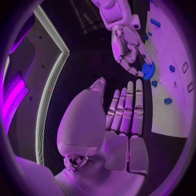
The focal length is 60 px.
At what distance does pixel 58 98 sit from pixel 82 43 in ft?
4.068

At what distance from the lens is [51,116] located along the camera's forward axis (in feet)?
2.449

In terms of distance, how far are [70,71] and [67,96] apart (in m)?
0.442

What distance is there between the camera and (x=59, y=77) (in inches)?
40.48

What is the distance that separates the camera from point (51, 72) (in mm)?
909

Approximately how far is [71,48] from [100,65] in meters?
1.195

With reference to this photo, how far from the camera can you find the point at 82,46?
1.214 meters

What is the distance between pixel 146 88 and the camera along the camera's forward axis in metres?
0.249

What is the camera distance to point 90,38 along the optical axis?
3.458 ft

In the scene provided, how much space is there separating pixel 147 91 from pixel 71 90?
0.890m

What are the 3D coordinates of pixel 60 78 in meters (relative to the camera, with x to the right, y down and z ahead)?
(-0.826, -0.344, 1.005)

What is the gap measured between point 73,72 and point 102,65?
560mm

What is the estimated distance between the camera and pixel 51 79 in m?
0.903

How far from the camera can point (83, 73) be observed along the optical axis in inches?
33.01

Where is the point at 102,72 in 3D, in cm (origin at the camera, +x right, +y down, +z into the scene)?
(5.1, -27.9, 72.3)

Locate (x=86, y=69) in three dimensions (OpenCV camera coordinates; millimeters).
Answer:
(-200, -378, 847)

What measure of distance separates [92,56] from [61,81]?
0.738 m

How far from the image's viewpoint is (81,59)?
99.5cm
